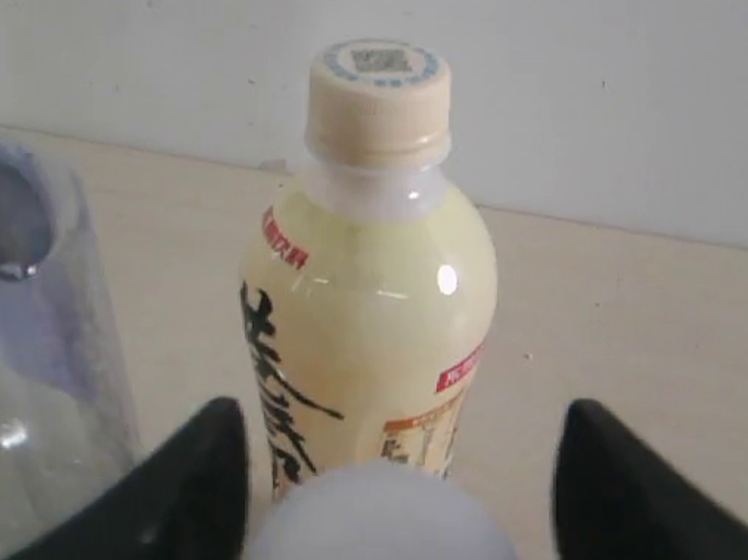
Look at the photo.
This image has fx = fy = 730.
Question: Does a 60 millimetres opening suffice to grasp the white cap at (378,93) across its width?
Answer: Yes

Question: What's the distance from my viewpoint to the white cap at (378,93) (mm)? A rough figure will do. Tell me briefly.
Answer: About 140 millimetres from the camera.

